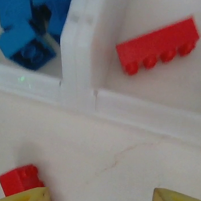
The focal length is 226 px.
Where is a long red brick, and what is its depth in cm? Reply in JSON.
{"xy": [157, 45], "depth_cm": 17.9}
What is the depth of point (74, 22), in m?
0.143
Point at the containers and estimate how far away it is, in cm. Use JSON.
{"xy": [77, 56], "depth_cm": 14.9}
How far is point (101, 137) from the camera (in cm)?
21.4
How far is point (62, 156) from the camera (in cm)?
21.9
